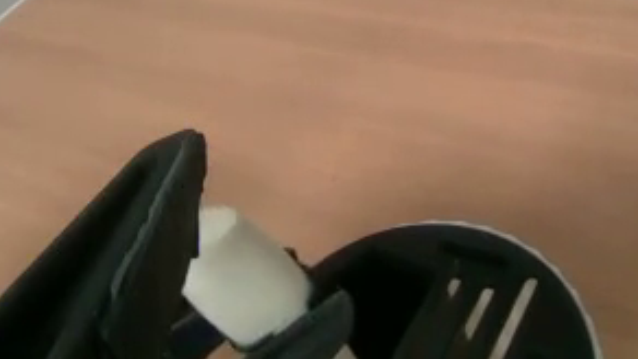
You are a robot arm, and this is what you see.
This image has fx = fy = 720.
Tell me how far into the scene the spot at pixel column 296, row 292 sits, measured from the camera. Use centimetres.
28.1 cm.

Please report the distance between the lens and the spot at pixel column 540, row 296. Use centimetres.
28.4 cm.

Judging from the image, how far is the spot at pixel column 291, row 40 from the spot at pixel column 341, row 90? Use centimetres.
13.5 cm.

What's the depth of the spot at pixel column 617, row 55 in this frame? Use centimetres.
66.3 cm.

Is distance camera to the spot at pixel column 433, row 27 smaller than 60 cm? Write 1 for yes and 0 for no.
0

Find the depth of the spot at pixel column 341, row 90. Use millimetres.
770 mm.

